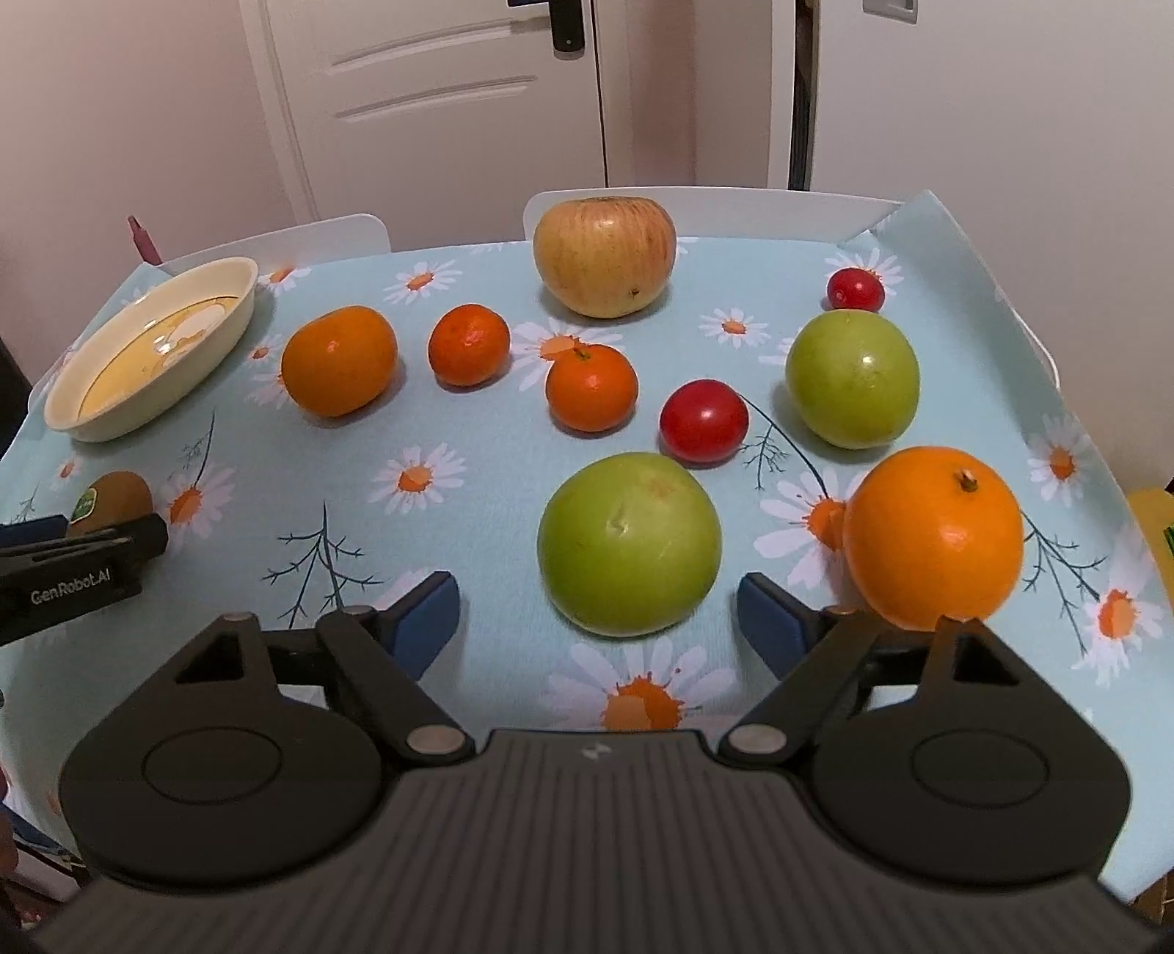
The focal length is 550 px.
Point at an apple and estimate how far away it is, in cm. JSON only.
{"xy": [604, 258], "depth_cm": 24.9}
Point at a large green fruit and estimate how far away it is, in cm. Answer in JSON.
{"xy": [628, 543], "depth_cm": 13.8}
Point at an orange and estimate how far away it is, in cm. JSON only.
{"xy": [932, 541], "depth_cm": 12.7}
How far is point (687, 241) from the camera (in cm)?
34.4
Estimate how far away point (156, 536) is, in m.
0.170
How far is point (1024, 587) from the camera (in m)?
0.153
